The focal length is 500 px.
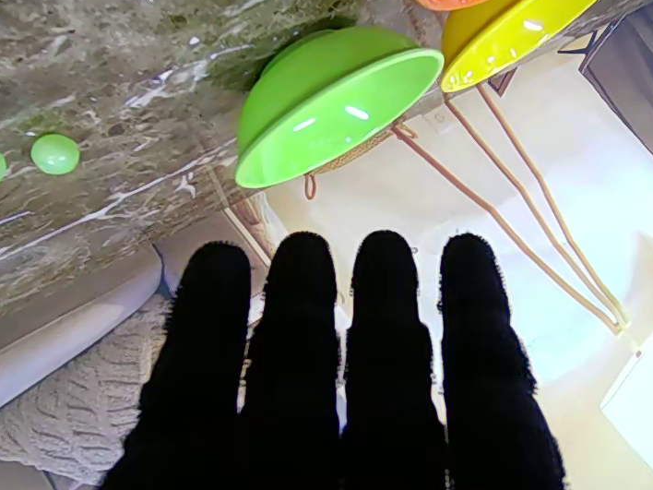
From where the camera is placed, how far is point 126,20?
0.204 m

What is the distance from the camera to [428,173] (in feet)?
2.483

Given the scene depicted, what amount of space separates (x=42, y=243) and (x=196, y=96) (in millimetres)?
187

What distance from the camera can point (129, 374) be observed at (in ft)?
1.671

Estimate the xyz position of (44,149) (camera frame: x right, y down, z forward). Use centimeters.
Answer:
(-13.2, -4.5, 24.8)

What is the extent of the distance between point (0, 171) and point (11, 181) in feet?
0.169

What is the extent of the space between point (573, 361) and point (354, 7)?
0.624 metres

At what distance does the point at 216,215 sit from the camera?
62.8cm

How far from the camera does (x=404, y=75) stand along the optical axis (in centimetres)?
31.8

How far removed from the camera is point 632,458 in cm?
67.6

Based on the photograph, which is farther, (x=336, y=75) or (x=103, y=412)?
(x=103, y=412)

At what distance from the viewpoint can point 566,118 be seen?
88.2cm

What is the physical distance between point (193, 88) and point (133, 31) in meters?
0.073

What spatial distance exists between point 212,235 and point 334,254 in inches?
6.13

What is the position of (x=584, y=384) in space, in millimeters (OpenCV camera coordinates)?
(374, 202, 700)

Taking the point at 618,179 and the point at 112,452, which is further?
the point at 618,179

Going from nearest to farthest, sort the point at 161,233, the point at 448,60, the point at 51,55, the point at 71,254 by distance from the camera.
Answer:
1. the point at 51,55
2. the point at 448,60
3. the point at 71,254
4. the point at 161,233

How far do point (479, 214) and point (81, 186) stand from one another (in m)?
0.576

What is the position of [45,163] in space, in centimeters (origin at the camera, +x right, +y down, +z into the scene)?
(-13.2, -3.9, 25.0)

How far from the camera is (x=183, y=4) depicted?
0.211 meters

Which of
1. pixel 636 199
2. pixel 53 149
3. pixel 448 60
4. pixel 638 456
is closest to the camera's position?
pixel 53 149

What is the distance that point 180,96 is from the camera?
284 millimetres

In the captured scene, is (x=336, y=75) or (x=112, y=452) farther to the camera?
(x=112, y=452)
